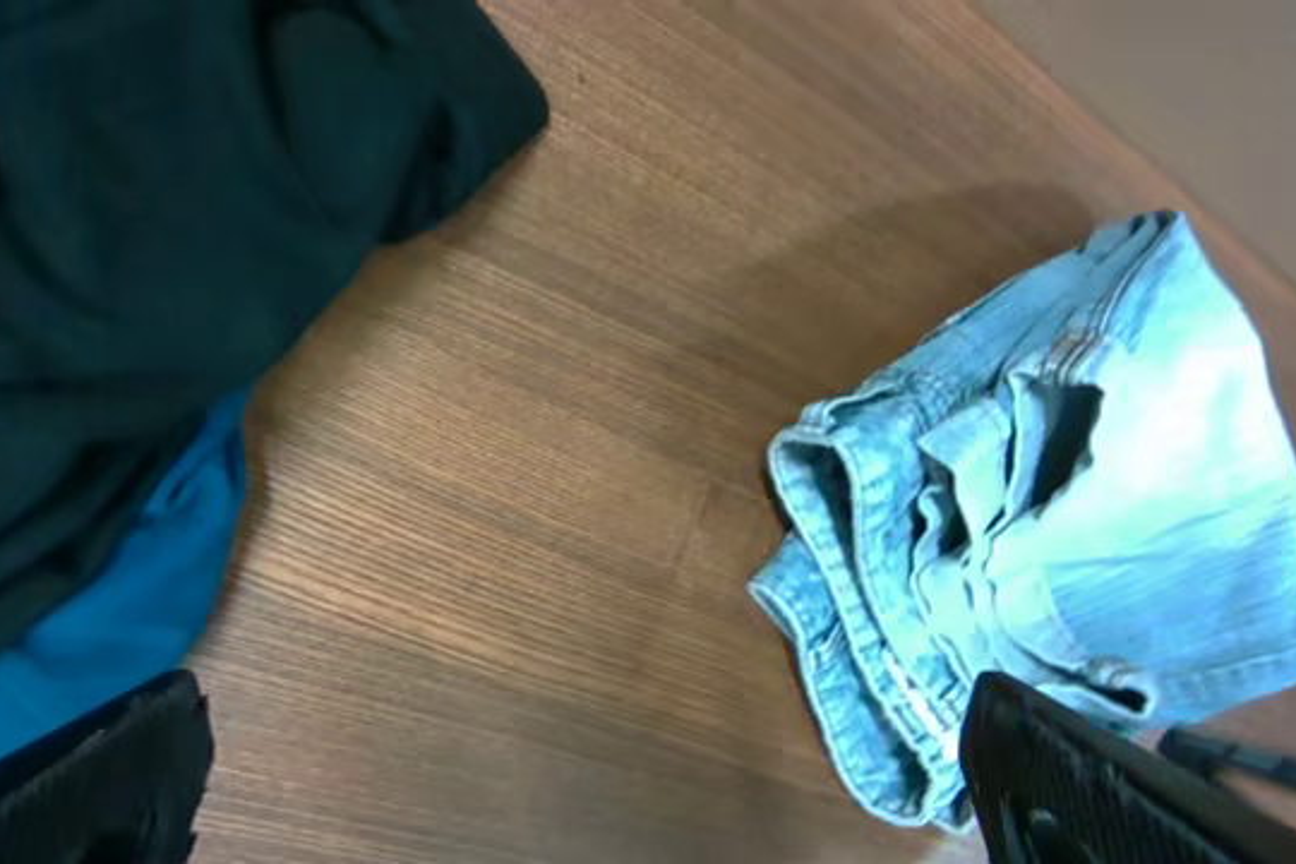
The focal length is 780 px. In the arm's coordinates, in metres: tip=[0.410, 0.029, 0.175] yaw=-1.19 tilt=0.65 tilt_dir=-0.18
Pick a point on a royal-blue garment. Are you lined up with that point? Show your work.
Royal-blue garment: at (118, 634)
Spot straight below the gripper: (386, 569)
Offset right in the image ≈ -0.076 m
Offset up in the image ≈ -0.014 m
Image right, in the arm's axes = (cos(yaw), sin(yaw)) = (cos(-1.19), sin(-1.19)) = (0.372, -0.928)
Image up, in the arm's axes = (-sin(yaw), cos(yaw)) = (0.928, 0.372)
Move = offset right × image right + offset up × image up = -0.076 × (0.372, -0.928) + (-0.014) × (0.928, 0.372) = (-0.041, 0.065) m
Target = tip + move = (0.410, 0.029) + (-0.041, 0.065) = (0.369, 0.094) m
Distance to move = √((-0.041)² + 0.065²) = 0.077 m
Lined up (within 0.02 m)? 0.077 ≥ 0.02, so no
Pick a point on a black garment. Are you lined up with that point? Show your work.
Black garment: at (123, 169)
Spot straight below the gripper: (386, 569)
Offset right in the image ≈ -0.073 m
Offset up in the image ≈ 0.103 m
Image right, in the arm's axes = (cos(yaw), sin(yaw)) = (cos(-1.19), sin(-1.19)) = (0.372, -0.928)
Image up, in the arm's axes = (-sin(yaw), cos(yaw)) = (0.928, 0.372)
Move = offset right × image right + offset up × image up = -0.073 × (0.372, -0.928) + 0.103 × (0.928, 0.372) = (0.068, 0.106) m
Target = tip + move = (0.410, 0.029) + (0.068, 0.106) = (0.478, 0.135) m
Distance to move = √(0.068² + 0.106²) = 0.126 m
Lined up (within 0.02 m)? 0.126 ≥ 0.02, so no
